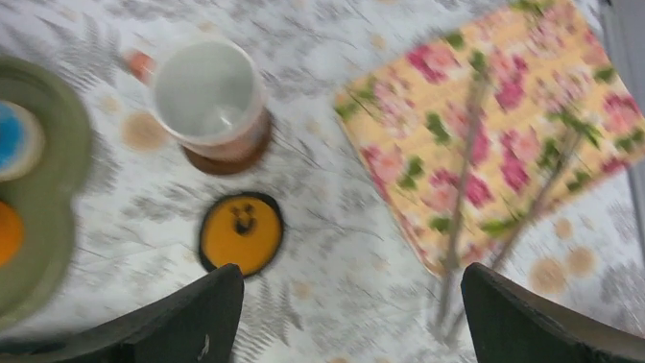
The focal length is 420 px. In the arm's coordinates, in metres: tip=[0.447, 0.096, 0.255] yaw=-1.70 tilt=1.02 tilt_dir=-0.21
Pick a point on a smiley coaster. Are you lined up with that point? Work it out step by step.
Smiley coaster: at (241, 227)
Spot straight below the gripper: (322, 277)
Error right in the image ≈ -0.077 m
Error up in the image ≈ 0.048 m
Image right, in the arm's axes = (cos(yaw), sin(yaw)) = (cos(-1.70), sin(-1.70)) = (-0.129, -0.992)
Image up, in the arm's axes = (-sin(yaw), cos(yaw)) = (0.992, -0.129)
Move = error right * image right + error up * image up = -0.077 * (-0.129, -0.992) + 0.048 * (0.992, -0.129) = (0.058, 0.070) m
Target = tip + move = (0.447, 0.096) + (0.058, 0.070) = (0.505, 0.166) m
Length of the move = sqrt(0.058^2 + 0.070^2) = 0.091 m
Lined up (within 0.02 m)? 0.091 >= 0.02, so no
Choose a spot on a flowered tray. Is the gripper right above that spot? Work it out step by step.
Flowered tray: at (558, 92)
Spot straight below the gripper: (322, 277)
Error right in the image ≈ 0.254 m
Error up in the image ≈ 0.197 m
Image right, in the arm's axes = (cos(yaw), sin(yaw)) = (cos(-1.70), sin(-1.70)) = (-0.129, -0.992)
Image up, in the arm's axes = (-sin(yaw), cos(yaw)) = (0.992, -0.129)
Move = error right * image right + error up * image up = 0.254 * (-0.129, -0.992) + 0.197 * (0.992, -0.129) = (0.163, -0.277) m
Target = tip + move = (0.447, 0.096) + (0.163, -0.277) = (0.610, -0.181) m
Length of the move = sqrt(0.163^2 + (-0.277)^2) = 0.321 m
Lined up (within 0.02 m)? 0.321 >= 0.02, so no
